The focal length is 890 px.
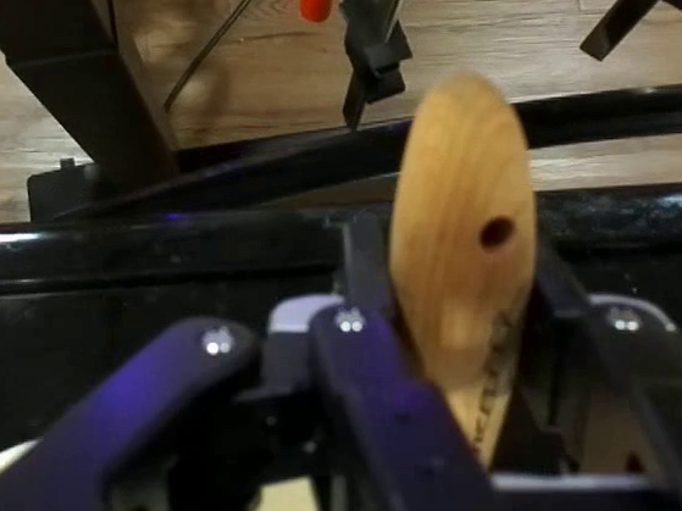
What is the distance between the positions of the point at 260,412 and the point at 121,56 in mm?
562

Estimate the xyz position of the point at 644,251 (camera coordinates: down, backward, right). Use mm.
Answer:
(-2, -349, 115)

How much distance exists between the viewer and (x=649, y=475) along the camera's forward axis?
0.335ft

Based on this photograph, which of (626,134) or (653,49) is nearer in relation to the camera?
(626,134)

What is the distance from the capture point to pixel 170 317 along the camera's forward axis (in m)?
0.34

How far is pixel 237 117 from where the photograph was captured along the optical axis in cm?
126.5

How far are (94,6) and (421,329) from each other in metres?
0.46

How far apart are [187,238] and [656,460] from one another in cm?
25.5

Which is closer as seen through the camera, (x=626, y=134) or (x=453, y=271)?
(x=453, y=271)

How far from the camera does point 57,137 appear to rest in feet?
4.09

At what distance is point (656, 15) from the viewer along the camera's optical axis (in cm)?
132.2

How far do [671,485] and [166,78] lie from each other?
1.24 m

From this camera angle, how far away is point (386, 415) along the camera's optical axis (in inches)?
3.94

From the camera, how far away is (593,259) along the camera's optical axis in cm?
34.8

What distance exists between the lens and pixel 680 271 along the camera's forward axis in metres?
0.35

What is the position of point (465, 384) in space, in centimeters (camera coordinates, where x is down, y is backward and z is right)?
(2.3, -16.1, 2.2)

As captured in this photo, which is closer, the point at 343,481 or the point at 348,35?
the point at 343,481

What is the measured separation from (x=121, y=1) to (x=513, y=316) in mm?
1239

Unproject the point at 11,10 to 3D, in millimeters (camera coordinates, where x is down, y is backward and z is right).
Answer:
(-149, -526, -201)

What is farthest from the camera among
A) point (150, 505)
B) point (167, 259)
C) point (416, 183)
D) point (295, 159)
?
point (295, 159)

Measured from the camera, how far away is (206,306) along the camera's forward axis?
0.34m

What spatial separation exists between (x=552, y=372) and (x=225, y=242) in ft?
0.67

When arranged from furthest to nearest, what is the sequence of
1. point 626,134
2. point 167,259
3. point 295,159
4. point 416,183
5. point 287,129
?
point 287,129 → point 626,134 → point 295,159 → point 167,259 → point 416,183
